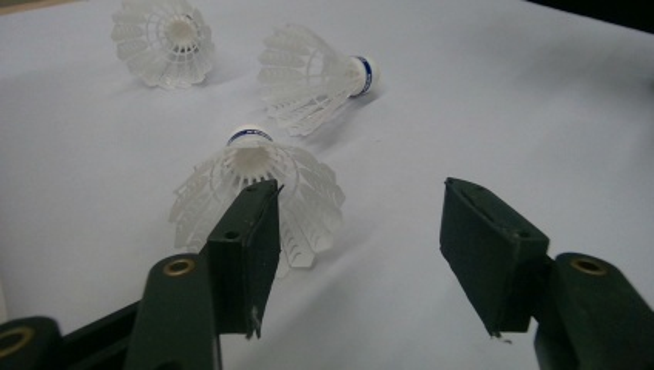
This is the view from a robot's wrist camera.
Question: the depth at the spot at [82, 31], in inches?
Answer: 11.7

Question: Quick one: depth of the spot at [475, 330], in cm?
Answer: 13.1

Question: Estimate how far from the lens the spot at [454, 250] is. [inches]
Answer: 3.7

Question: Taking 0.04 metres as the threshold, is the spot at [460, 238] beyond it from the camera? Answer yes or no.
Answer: yes

